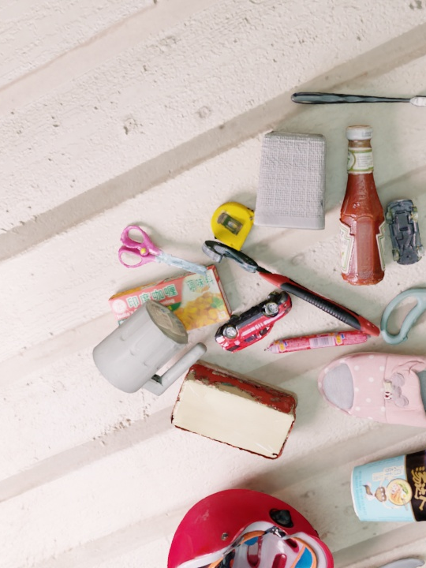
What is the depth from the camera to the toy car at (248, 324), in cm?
100.4
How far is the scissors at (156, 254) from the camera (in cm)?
98.7
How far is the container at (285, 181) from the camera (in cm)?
92.2
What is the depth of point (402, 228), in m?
0.95
